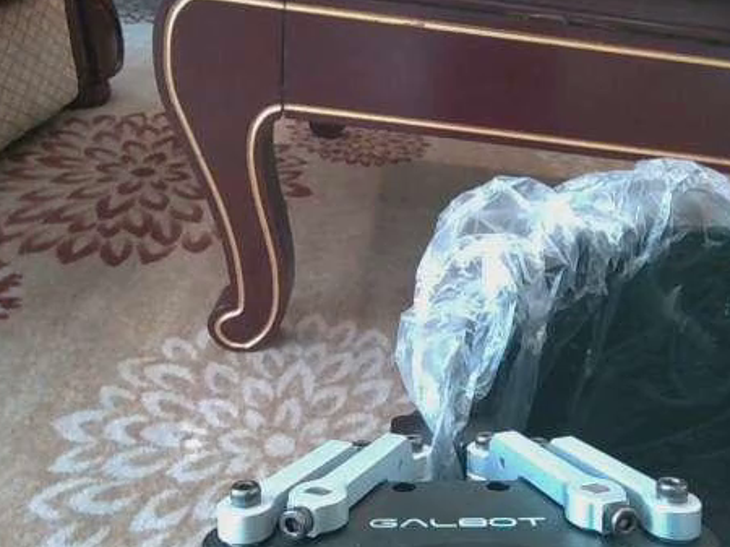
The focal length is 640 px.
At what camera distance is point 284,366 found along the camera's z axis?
767mm

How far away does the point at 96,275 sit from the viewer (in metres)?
0.887

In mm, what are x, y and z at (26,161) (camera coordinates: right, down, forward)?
(-585, -194, 1140)

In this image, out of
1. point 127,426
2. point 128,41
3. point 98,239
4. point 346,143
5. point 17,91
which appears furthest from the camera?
point 128,41

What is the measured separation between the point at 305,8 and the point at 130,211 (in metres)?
0.592

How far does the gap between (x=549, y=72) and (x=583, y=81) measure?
0.107ft

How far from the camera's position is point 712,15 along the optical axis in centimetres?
52.2

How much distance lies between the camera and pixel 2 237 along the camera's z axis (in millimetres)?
941

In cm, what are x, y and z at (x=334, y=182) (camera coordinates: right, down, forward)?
(-5.4, -16.6, 118.1)

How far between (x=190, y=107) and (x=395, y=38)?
207 mm

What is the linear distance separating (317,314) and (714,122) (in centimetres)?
51.7

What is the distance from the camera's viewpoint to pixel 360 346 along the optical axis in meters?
0.809

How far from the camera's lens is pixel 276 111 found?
60.8cm

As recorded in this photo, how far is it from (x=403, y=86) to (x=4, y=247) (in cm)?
65.4

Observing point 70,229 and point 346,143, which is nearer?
point 70,229

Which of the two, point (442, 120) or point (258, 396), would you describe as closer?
point (442, 120)

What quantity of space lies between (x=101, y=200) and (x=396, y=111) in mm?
647

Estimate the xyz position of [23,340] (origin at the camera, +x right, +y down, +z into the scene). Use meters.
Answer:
(-0.399, 0.078, 0.769)

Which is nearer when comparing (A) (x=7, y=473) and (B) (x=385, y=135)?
(A) (x=7, y=473)

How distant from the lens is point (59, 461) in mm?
632

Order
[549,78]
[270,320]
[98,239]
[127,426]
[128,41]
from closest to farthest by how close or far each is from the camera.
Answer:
[549,78] → [127,426] → [270,320] → [98,239] → [128,41]

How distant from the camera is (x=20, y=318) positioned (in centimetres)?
79.8

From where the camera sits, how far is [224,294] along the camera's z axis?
769 millimetres
